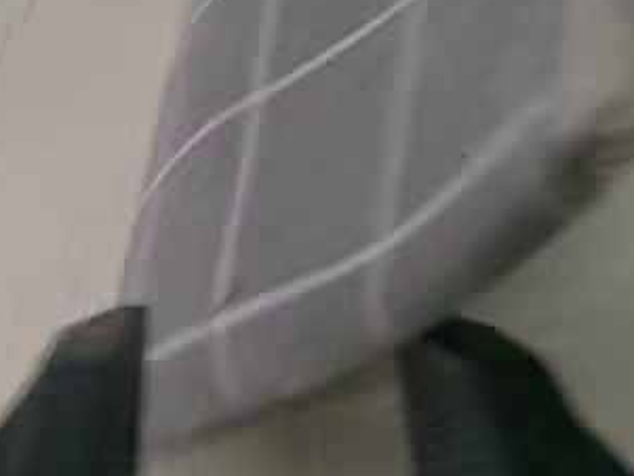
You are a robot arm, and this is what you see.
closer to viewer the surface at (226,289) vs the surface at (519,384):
the surface at (519,384)
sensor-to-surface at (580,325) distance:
4 inches
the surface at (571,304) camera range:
4 inches
